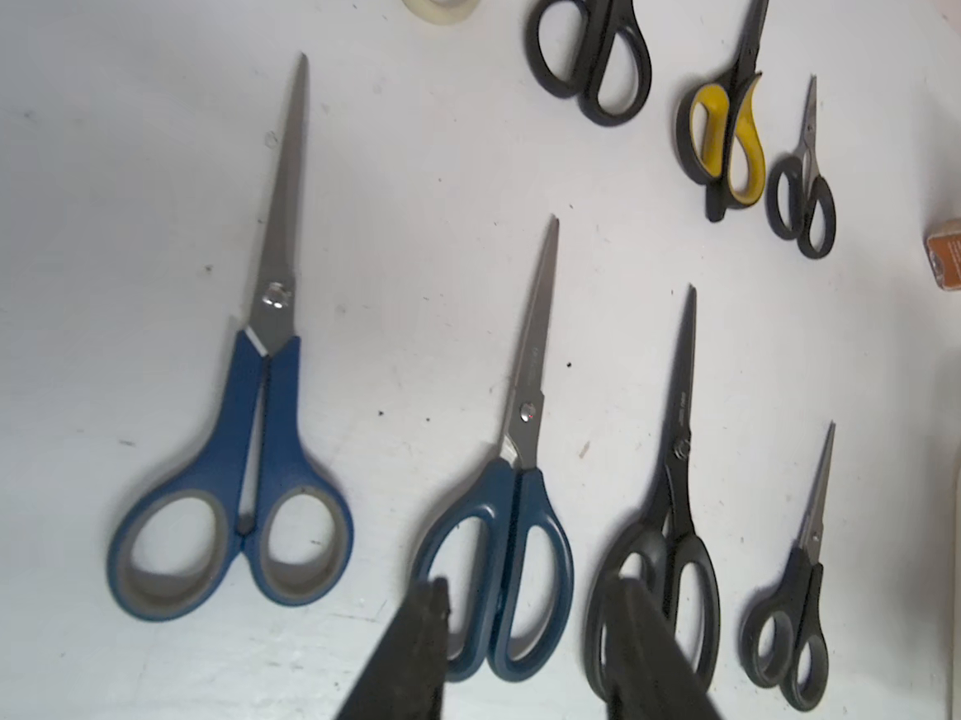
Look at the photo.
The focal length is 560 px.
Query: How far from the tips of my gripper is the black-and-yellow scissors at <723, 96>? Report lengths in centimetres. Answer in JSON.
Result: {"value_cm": 27.7}
